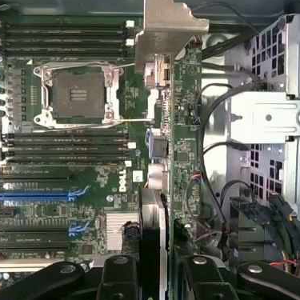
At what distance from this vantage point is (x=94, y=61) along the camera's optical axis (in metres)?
0.356

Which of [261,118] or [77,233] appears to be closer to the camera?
[261,118]

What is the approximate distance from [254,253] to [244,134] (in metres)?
0.118

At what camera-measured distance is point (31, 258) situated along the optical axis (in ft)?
1.213

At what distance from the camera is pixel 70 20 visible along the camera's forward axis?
0.351 meters

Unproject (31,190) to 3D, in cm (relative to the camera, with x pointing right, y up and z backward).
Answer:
(-13.8, -4.7, -36.3)

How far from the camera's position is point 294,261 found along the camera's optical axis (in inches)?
11.75

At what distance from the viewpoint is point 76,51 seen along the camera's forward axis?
354 millimetres

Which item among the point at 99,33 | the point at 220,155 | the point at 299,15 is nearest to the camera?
the point at 299,15

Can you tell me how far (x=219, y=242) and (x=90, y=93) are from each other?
0.222 m

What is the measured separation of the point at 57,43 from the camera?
352mm

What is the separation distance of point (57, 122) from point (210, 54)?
0.197 metres

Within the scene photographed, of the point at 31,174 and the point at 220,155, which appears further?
the point at 220,155

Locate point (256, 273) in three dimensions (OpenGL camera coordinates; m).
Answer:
(0.033, -0.038, -0.099)

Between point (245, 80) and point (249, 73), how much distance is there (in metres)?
0.015

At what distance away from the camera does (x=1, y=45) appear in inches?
13.51

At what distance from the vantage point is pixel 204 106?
374mm
